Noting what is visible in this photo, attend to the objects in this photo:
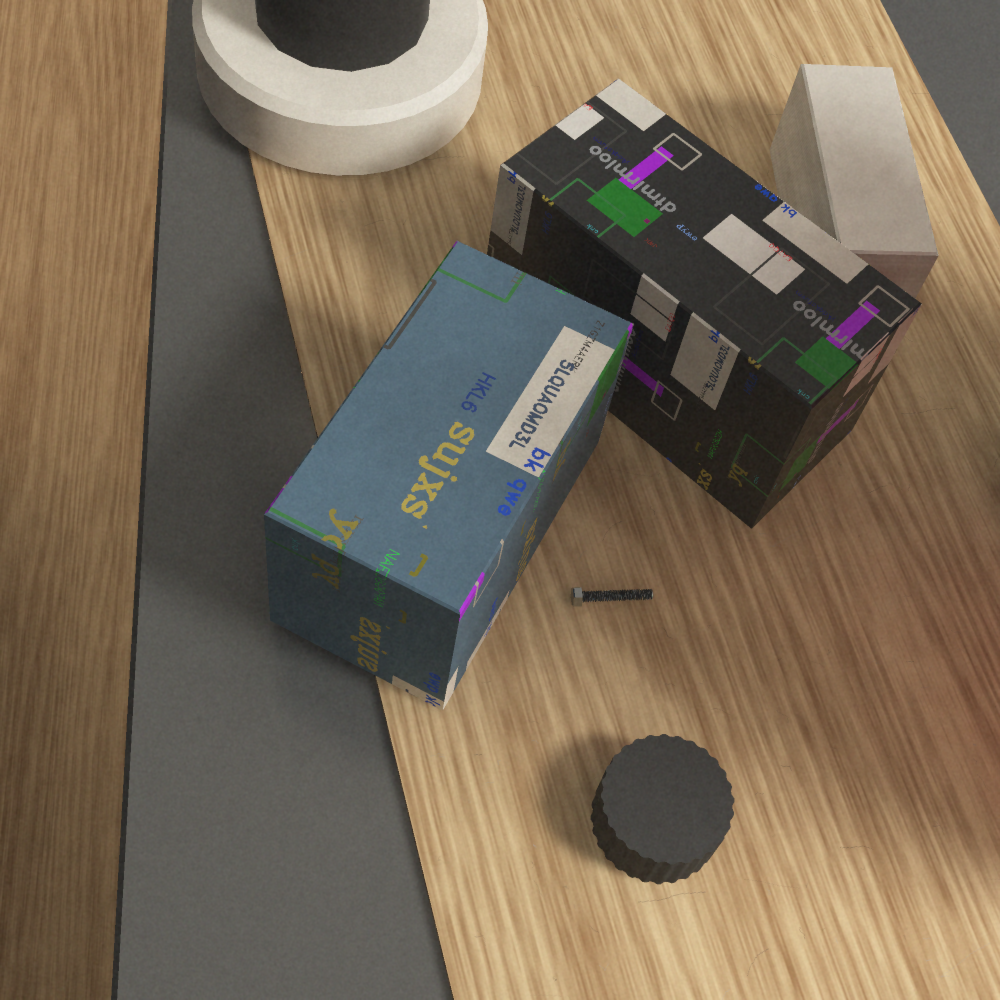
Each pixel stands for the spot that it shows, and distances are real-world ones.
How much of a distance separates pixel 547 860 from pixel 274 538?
130 millimetres

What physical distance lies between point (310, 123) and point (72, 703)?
71.6 centimetres

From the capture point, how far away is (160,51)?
152.1 centimetres

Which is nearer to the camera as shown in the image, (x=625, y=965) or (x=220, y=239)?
(x=625, y=965)

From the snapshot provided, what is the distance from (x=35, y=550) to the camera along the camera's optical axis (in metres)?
1.235

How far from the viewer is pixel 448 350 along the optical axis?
47.8cm

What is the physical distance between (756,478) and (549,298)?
95 mm

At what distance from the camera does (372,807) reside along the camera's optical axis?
47.9cm

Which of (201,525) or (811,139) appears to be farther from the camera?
(811,139)

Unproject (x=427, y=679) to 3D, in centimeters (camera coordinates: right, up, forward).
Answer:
(-2.3, -5.6, 48.0)

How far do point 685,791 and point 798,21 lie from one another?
0.369 metres

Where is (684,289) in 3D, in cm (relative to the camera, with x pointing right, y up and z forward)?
(5.9, 6.7, 49.2)

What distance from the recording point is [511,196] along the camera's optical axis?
519 mm

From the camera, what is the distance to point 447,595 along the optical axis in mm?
435

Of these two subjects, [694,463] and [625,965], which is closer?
[625,965]

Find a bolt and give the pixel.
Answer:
[608, 595]

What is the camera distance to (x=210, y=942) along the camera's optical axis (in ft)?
1.489

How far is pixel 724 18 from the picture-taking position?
0.670 metres
